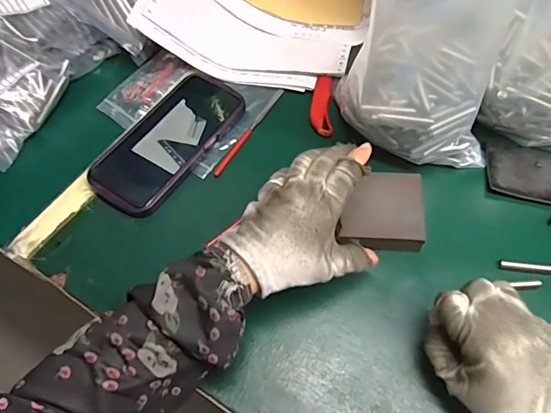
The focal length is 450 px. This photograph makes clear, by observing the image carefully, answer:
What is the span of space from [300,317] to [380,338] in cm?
6.9

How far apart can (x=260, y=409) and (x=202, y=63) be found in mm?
371

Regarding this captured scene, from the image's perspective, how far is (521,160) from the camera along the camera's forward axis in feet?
1.43

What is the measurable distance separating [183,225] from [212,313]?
165 mm

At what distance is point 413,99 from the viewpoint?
1.264ft

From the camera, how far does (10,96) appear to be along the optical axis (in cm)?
48.9

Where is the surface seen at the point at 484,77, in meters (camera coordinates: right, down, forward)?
(0.196, -0.120, 0.403)

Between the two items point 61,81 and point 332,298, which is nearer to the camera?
point 332,298

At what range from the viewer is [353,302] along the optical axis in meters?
0.38

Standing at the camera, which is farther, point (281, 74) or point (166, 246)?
point (281, 74)

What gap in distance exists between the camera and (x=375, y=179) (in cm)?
41.4

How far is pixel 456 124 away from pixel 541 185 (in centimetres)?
11.6

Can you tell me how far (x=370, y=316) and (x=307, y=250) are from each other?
3.79 inches

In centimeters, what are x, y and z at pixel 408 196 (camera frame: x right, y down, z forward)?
(12.2, -0.9, 40.0)

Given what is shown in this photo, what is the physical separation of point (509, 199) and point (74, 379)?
0.39m

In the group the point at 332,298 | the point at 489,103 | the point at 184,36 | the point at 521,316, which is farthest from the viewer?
the point at 184,36

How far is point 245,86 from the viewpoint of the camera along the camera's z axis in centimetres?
51.5

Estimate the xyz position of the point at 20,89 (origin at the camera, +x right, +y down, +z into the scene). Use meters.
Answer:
(-0.264, -0.122, 0.489)

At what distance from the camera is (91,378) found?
0.953 ft

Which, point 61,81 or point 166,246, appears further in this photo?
point 61,81

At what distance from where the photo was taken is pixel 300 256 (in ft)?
1.06

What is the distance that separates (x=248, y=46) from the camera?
533 millimetres

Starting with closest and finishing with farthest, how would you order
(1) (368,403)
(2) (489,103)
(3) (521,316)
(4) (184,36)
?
(3) (521,316)
(1) (368,403)
(2) (489,103)
(4) (184,36)
